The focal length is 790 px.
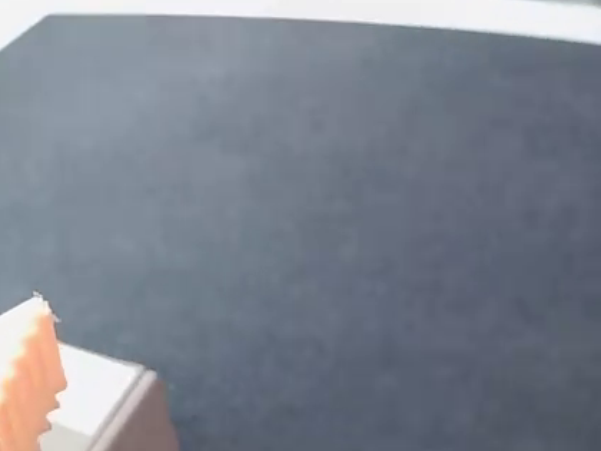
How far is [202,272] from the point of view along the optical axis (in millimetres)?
583

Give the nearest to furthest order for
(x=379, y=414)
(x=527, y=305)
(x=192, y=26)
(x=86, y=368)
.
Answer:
(x=86, y=368) < (x=379, y=414) < (x=527, y=305) < (x=192, y=26)

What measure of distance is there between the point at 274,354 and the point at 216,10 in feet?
2.224

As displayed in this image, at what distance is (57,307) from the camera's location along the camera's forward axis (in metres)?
0.558

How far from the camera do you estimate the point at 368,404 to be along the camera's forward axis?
0.466 m

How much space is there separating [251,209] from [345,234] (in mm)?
86

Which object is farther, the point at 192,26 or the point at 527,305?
the point at 192,26

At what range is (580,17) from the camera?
98.3cm

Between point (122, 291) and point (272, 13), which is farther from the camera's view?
point (272, 13)

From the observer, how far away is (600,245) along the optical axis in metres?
0.574

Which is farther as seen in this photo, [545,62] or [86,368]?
[545,62]

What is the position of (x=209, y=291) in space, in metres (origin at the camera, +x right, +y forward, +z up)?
(-0.066, 0.566, -0.048)

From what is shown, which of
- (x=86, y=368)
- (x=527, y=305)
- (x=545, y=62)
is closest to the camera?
(x=86, y=368)

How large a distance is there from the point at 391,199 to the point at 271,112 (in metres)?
0.197

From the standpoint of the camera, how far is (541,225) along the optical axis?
1.973ft

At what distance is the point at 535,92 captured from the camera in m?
0.790

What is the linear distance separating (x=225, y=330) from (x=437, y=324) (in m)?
0.142

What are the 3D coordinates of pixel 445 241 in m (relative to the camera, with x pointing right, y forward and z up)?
(0.110, 0.594, -0.012)

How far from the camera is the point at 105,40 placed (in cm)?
100.5

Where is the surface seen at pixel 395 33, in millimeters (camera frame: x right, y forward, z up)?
(115, 941, 235)

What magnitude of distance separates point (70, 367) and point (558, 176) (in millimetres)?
456

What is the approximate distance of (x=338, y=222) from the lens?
625mm

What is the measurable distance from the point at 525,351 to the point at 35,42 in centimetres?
83.0
